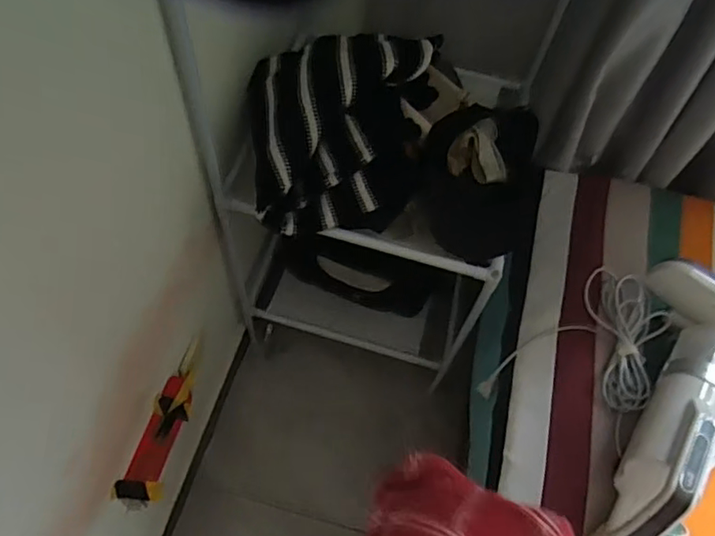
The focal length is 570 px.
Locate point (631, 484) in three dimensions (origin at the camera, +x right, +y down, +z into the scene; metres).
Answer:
(0.345, 0.272, 0.723)

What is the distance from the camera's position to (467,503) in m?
0.30

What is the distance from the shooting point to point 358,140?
2.614 feet

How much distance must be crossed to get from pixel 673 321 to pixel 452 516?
726 millimetres

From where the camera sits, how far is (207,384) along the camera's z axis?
115.5 cm

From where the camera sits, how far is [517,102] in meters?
1.07

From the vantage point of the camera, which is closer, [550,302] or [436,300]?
[550,302]

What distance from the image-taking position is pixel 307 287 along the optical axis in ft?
4.17

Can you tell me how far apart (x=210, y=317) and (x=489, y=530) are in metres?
0.84

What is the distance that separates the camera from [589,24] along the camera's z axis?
869mm

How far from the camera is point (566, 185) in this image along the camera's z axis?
3.510 feet

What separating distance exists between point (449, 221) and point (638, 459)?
0.41 m

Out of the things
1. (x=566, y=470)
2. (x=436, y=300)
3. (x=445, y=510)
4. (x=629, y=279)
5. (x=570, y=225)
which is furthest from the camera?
(x=436, y=300)

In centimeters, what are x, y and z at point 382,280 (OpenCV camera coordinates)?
(5.6, 2.8, 129.3)

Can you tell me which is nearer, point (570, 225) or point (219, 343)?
point (570, 225)

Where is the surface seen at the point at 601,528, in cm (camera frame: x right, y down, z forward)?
(31.7, 33.8, 74.4)

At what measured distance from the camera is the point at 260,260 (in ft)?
4.16

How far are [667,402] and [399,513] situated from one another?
61.4 cm

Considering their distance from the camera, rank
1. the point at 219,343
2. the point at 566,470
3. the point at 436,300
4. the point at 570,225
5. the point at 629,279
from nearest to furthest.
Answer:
the point at 566,470
the point at 629,279
the point at 570,225
the point at 219,343
the point at 436,300

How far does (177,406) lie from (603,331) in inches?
27.40

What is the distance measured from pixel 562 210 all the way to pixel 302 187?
49.0 centimetres

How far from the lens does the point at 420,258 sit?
0.86 meters
